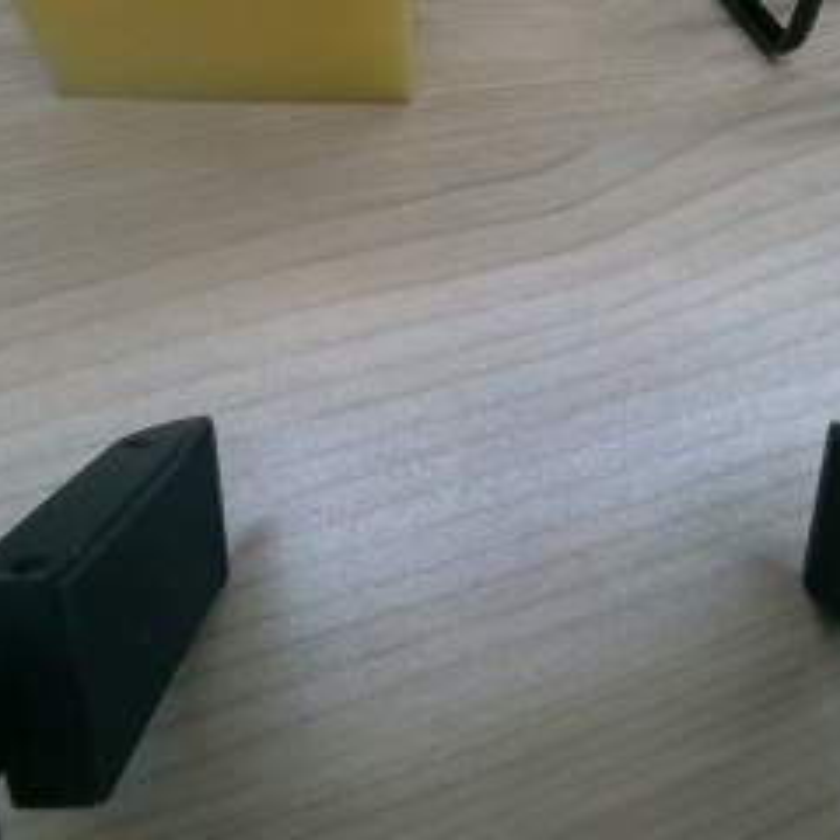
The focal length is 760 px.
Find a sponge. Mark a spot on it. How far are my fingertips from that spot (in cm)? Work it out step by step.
Where the fingertips would meet: at (509, 471), depth ~ 11.4 cm
Sponge: at (127, 47), depth ~ 13.7 cm
Ahead = object depth - fingertip depth = 13.7 - 11.4 = 2.3 cm
Right of the fingertips ~ -6.7 cm
Down from the fingertips ~ -7.5 cm
Total distance = sqrt(ahead**2 + right**2 + down**2) = sqrt(2.3**2 + (-6.7)**2 + (-7.5)**2) = 10.3 cm
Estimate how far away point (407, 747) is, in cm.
9.4
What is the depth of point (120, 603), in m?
0.07
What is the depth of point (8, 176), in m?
0.14
